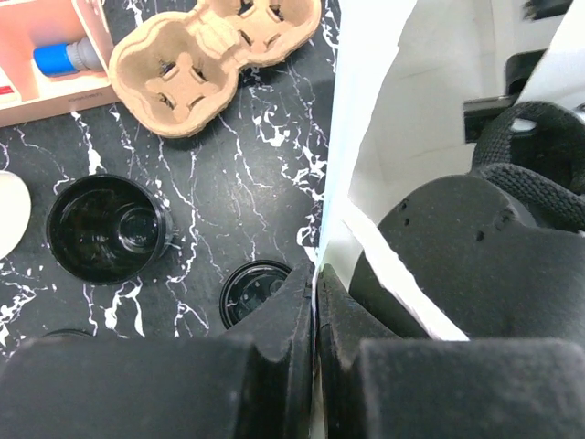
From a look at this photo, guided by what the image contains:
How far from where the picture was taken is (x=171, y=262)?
1.395ft

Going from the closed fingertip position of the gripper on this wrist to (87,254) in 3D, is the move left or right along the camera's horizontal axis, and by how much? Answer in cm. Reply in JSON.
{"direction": "left", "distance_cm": 18.7}

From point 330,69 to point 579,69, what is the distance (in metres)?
0.351

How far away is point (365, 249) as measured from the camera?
111mm

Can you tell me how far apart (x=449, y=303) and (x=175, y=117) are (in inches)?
15.38

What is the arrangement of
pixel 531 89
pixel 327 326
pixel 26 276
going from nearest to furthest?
pixel 327 326, pixel 531 89, pixel 26 276

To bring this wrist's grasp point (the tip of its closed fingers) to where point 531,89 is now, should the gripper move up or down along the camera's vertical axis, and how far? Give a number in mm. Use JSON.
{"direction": "up", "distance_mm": 65}

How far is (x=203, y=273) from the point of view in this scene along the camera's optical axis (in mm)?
427

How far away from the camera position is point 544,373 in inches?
1.18

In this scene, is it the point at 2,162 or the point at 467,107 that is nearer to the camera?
the point at 467,107

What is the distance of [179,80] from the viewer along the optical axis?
42.1 cm

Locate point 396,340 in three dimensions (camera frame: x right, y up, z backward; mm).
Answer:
(9, -10, -33)

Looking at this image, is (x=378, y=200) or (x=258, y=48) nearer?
(x=378, y=200)

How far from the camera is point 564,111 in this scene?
0.443ft

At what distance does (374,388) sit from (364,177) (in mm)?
357

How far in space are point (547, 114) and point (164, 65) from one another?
0.375 m

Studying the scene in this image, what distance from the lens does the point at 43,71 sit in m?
0.403

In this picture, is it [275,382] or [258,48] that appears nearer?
[275,382]

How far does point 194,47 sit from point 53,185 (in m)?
0.201

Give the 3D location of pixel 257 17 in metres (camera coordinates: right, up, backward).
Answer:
(-0.037, 0.217, -0.429)

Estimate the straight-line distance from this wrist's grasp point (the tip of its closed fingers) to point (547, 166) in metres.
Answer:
0.101

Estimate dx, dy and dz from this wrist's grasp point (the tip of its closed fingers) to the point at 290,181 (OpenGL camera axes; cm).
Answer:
(-1.0, 6.1, -28.7)

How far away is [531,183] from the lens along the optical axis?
4.11 inches

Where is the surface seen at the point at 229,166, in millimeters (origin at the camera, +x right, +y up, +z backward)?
(-66, 56, -433)

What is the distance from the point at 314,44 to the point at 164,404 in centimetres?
46.5

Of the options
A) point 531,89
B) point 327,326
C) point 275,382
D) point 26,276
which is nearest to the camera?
point 275,382

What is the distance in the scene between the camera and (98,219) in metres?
0.378
